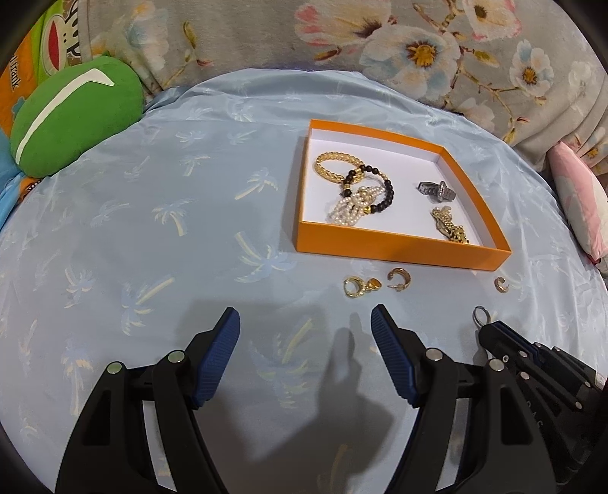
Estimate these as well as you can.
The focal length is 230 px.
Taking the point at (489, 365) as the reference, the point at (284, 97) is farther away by 12 inches.
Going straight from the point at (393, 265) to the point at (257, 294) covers 4 inches.
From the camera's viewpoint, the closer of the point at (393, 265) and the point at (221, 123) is the point at (393, 265).
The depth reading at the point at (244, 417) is 4 inches.
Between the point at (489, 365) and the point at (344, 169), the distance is 9 inches.
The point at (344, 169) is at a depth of 10 inches.
